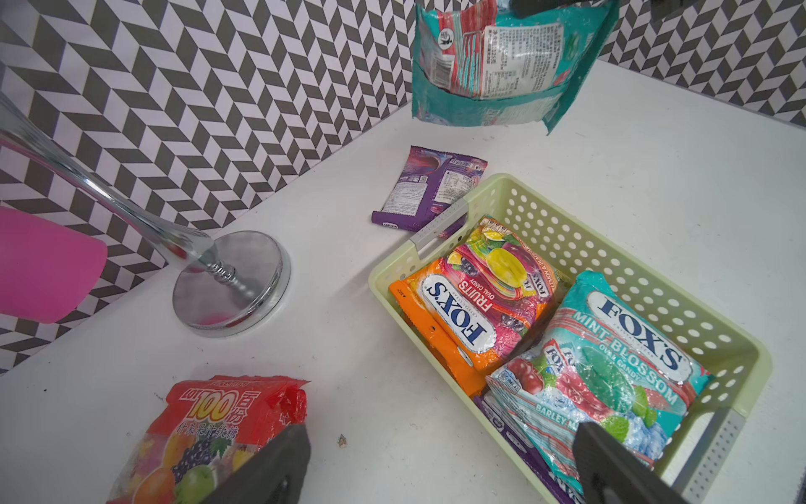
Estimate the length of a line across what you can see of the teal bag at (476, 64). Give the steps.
Real size ~ 15.8 cm
Edges: (412, 64), (591, 66)
Size in pixels = sqrt((591 - 412)**2 + (66 - 64)**2) = 179 px
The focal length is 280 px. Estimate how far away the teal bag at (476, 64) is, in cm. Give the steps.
Depth = focal length * real size / size in pixels = 280 * 15.8 / 179 = 24.7 cm
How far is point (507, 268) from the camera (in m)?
0.327
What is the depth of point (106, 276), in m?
0.407
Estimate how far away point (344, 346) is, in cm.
35.7
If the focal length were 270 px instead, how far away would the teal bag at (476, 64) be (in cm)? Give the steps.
Depth = focal length * real size / size in pixels = 270 * 15.8 / 179 = 23.8 cm
